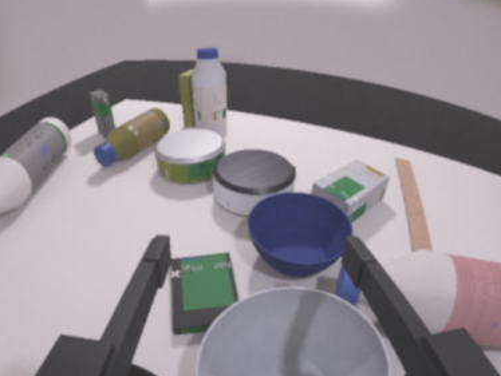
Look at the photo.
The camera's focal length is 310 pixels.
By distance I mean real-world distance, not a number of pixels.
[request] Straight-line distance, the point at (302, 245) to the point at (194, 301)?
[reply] ~4 inches
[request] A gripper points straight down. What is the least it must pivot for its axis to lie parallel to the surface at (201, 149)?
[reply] ~88°
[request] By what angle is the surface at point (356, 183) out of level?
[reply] ~0°
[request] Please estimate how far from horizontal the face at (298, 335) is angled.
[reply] ~52°
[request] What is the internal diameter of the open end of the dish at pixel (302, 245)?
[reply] ~3 inches
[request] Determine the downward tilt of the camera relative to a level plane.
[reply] ~35°
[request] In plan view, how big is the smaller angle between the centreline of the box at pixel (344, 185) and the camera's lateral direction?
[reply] ~40°
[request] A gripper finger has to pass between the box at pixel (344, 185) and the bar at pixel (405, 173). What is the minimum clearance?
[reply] ~1 inch
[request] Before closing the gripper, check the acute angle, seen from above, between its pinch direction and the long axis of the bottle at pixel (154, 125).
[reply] ~63°
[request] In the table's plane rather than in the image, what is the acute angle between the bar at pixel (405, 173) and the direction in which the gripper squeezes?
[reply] ~72°
